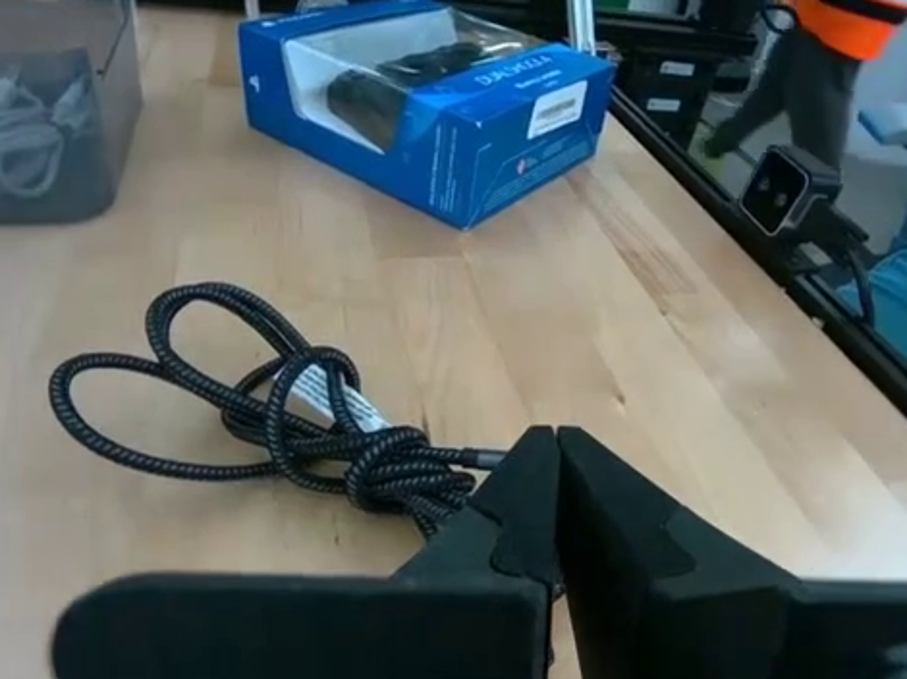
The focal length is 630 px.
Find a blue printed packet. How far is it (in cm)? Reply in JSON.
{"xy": [431, 99], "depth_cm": 33.7}
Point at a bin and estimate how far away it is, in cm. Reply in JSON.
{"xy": [85, 139], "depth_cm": 29.5}
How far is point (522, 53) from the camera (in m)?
0.422
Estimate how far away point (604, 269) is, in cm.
36.2
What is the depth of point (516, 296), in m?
0.328
